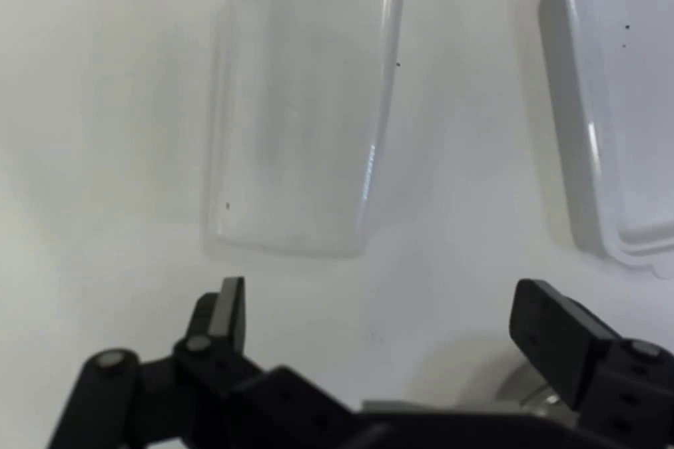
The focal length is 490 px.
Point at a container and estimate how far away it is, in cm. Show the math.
Position in the image: (306, 50)
Edge pixels: (211, 112), (384, 131)
Size in the image = sqrt((384 - 211)^2 + (131 - 112)^2) = 174 px
Actual size: about 10.3 cm
Distance from the camera = focal length * actual size / size in the image = 490 * 10.3 / 174 = 29.0 cm
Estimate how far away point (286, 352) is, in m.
0.315
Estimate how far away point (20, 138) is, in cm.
31.1
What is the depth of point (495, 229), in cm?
28.4
